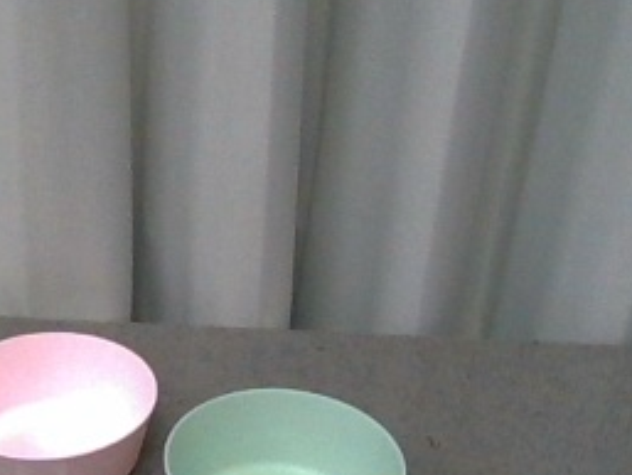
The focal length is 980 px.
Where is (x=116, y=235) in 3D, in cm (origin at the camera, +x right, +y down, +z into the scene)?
(-13.4, -0.2, 65.3)

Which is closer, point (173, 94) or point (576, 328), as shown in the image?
point (173, 94)

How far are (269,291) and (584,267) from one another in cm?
21.4

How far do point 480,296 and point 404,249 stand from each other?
8.5 cm

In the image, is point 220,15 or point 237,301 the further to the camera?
point 237,301

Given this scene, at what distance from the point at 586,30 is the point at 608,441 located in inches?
9.92

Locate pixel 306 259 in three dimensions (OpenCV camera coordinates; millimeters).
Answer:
(-9, 16, 703)

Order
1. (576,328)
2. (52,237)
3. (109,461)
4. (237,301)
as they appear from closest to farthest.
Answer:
(109,461) < (52,237) < (237,301) < (576,328)

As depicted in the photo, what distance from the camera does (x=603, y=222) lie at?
2.265 feet

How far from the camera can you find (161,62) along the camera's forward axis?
2.035 ft

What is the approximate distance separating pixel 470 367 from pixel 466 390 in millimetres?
29

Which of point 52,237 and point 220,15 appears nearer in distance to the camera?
point 220,15

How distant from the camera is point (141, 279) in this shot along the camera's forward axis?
2.276 ft

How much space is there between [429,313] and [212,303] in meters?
0.15

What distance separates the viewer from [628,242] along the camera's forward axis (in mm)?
687

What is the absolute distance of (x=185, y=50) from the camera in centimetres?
61.2

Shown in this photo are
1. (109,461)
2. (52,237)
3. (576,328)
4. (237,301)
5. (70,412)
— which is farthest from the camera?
(576,328)

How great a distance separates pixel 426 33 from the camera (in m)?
0.63

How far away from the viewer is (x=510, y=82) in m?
0.67

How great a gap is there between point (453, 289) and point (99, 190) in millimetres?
260

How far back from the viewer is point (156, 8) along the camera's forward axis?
60.7 cm

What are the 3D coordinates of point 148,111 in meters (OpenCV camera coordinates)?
(-0.109, -0.081, 0.636)

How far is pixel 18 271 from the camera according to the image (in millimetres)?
654
